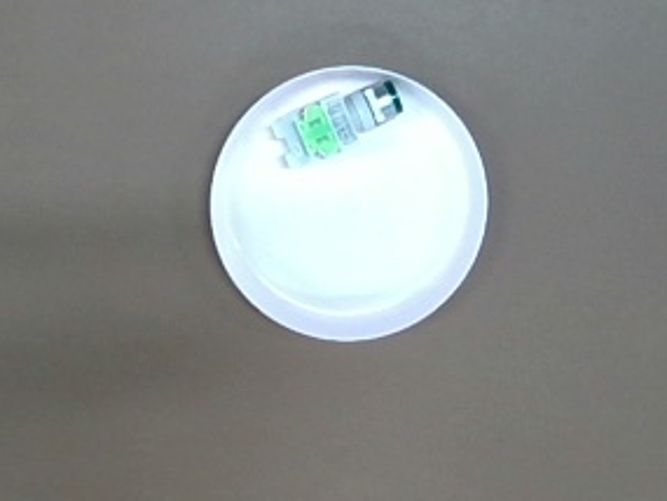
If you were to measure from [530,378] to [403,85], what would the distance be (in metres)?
0.226

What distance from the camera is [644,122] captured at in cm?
62.8

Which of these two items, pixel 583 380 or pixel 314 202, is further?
pixel 583 380

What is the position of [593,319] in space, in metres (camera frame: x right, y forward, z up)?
(0.179, 0.650, -0.048)

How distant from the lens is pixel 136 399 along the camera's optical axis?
63.5 centimetres

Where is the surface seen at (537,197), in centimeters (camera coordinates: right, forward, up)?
(13.7, 63.1, 3.6)

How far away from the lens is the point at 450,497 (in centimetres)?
66.6

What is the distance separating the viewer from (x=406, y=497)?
0.663 m

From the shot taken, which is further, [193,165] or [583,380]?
[583,380]

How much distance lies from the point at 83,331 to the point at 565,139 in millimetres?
356

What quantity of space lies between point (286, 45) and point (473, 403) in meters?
0.282

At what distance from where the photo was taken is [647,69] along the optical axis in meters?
0.622

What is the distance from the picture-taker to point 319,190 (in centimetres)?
61.6

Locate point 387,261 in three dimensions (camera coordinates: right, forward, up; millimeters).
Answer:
(35, 628, -7)

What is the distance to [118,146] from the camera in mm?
602

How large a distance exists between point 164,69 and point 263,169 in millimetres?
94

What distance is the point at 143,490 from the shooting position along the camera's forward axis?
0.647 meters

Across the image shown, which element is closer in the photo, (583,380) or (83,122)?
(83,122)

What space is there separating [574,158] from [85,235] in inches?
13.29

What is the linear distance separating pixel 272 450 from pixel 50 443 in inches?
6.25

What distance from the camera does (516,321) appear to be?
2.119 ft
